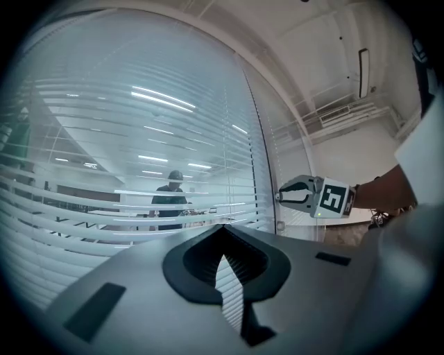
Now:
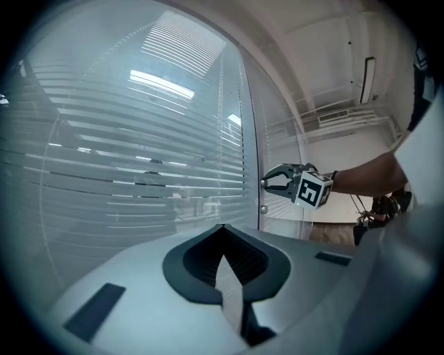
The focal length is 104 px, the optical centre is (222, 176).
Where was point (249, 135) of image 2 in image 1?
[256, 143]
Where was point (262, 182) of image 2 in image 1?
[277, 195]
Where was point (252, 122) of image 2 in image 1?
[258, 130]
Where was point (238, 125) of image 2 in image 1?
[244, 134]
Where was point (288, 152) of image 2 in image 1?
[295, 156]
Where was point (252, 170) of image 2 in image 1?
[263, 181]
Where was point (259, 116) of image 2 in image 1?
[263, 123]
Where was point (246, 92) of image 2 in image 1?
[248, 100]
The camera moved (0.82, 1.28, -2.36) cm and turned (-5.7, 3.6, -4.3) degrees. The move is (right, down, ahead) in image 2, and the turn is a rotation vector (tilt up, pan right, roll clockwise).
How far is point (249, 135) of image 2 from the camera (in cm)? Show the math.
Same point in image 1: (256, 143)
Lens distortion: small
Without the rotation = (256, 143) rotated by (5.7, -3.6, 4.3) degrees = (253, 134)
Disparity in x = 253 - 249 = 4 px, too small to triangulate
Depth: about 37.0 cm
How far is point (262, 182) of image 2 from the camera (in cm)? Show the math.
Same point in image 1: (277, 195)
Lens distortion: small
Without the rotation = (277, 195) rotated by (5.7, -3.6, 4.3) degrees = (267, 188)
Disparity in y = 188 - 182 = 6 px, too small to triangulate
Depth: about 35.9 cm
